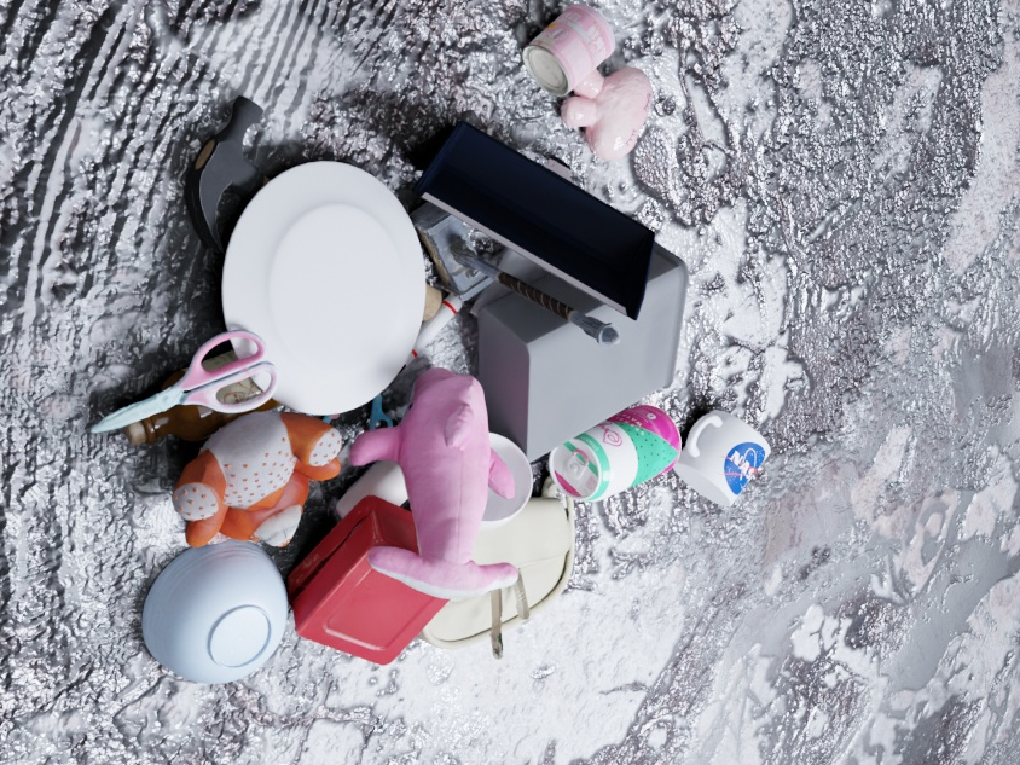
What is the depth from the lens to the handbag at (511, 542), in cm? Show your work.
Opposite edges: (545, 495), (458, 648)
Real size parallel to the image plane ~ 20.0 cm
Size in pixels = sqrt((545 - 458)**2 + (648 - 495)**2) = 176 px
Focal length ~ 1110 px
Depth = focal length * real size / size in pixels = 1110 * 20.0 / 176 = 126.1 cm
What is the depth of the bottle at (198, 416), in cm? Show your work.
Opposite edges: (124, 437), (251, 379)
Real size parallel to the image plane ~ 13.0 cm
Size in pixels = sqrt((251 - 124)**2 + (437 - 379)**2) = 140 px
Depth = focal length * real size / size in pixels = 1110 * 13.0 / 140 = 103.1 cm
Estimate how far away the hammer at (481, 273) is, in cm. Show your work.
Opposite edges: (417, 341), (618, 339)
Real size parallel to the image plane ~ 18.8 cm
Size in pixels = sqrt((618 - 417)**2 + (341 - 339)**2) = 201 px
Depth = focal length * real size / size in pixels = 1110 * 18.8 / 201 = 103.8 cm
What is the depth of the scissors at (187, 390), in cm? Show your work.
Opposite edges: (98, 422), (273, 397)
Real size parallel to the image plane ~ 15.7 cm
Size in pixels = sqrt((273 - 98)**2 + (422 - 397)**2) = 177 px
Depth = focal length * real size / size in pixels = 1110 * 15.7 / 177 = 98.5 cm
